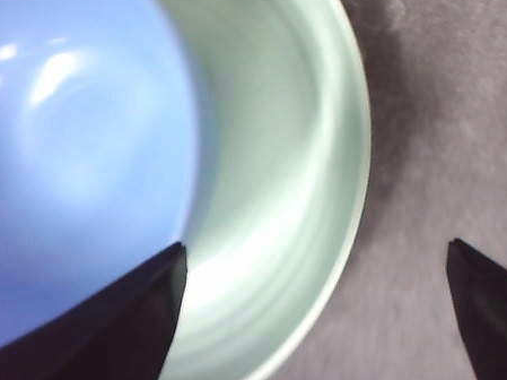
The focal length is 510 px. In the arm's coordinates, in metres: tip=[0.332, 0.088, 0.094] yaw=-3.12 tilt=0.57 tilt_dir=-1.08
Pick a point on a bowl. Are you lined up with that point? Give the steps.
Bowl: at (46, 126)
Spot straight below the gripper: (352, 244)
Offset right in the picture ≈ -0.134 m
Offset up in the picture ≈ 0.045 m
Picture right, in the arm's axes = (cos(yaw), sin(yaw)) = (cos(-3.12), sin(-3.12)) = (-1.000, -0.022)
Picture up, in the arm's axes = (-sin(yaw), cos(yaw)) = (0.022, -1.000)
Move = offset right * picture right + offset up * picture up = -0.134 * (-1.000, -0.022) + 0.045 * (0.022, -1.000) = (0.135, -0.042) m
Goal = tip + move = (0.332, 0.088) + (0.135, -0.042) = (0.467, 0.046) m
Distance to move = sqrt(0.135^2 + (-0.042)^2) = 0.141 m
Lined up (within 0.02 m)? 0.141 >= 0.02, so no
